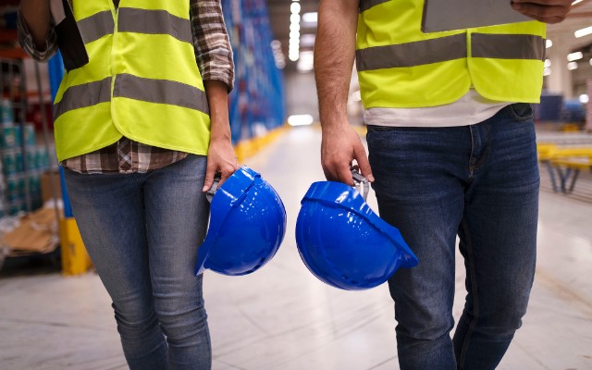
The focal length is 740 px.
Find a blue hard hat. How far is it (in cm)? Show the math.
Pixel: (348, 239)
Endpoints: (302, 201), (391, 275)
Size in the image = √((391 - 302)² + (275 - 201)²) = 116 px
Actual size ≈ 25.0 cm
Depth = focal length × actual size / size in the image = 740 × 25.0 / 116 = 159.5 cm
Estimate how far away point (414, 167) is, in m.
1.711
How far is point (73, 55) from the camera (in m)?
1.785
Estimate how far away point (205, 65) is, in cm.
187.4
